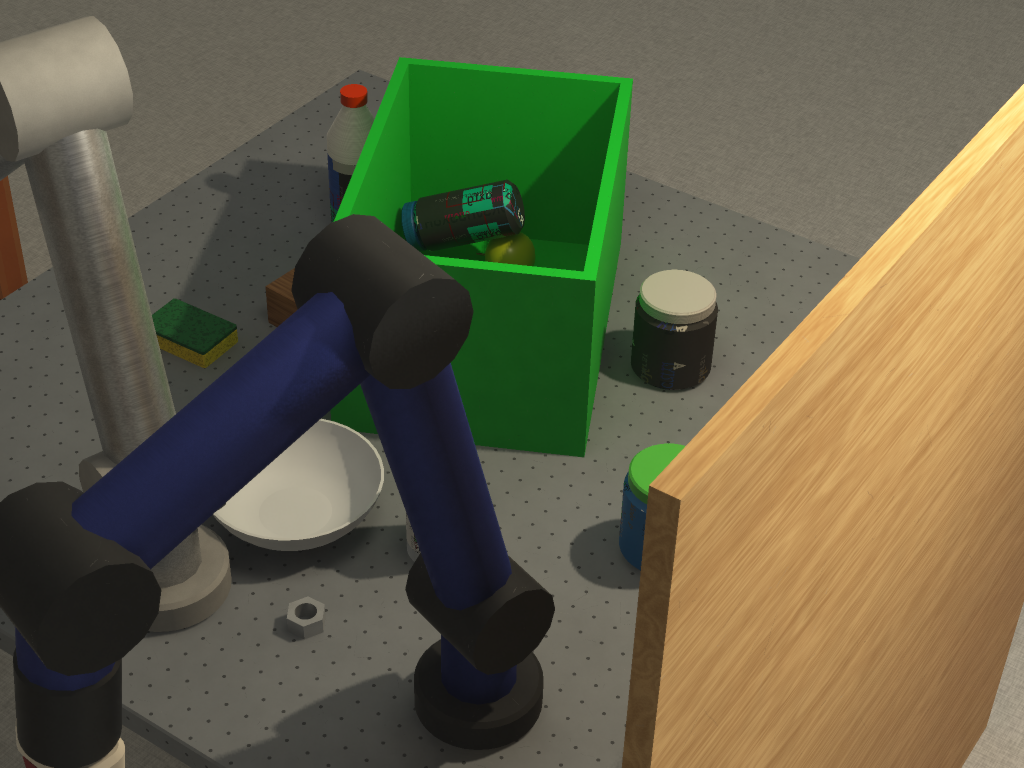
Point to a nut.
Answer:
[303,610]

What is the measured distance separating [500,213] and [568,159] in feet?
0.41

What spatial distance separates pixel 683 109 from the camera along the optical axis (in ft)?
11.73

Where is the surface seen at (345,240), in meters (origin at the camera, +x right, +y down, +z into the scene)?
(-0.110, -0.095, 1.163)

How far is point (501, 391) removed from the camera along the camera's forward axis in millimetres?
1732

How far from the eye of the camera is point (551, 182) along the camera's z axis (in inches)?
79.02

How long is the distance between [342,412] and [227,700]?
36.6cm

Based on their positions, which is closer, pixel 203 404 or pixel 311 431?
pixel 203 404

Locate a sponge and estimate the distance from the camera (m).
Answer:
(193,333), 1.873 m

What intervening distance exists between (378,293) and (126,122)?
0.37 metres

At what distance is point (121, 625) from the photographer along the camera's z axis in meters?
1.09

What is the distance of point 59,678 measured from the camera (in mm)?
1115

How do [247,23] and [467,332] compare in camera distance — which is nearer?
[467,332]

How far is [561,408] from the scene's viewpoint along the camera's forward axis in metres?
1.74

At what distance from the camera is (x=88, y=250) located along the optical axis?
1395 mm

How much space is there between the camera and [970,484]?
1.62 metres

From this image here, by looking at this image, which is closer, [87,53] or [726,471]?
[726,471]

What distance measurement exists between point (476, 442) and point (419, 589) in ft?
1.20

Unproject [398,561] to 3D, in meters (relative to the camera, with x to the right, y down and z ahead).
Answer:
(-0.107, 0.167, 1.652)
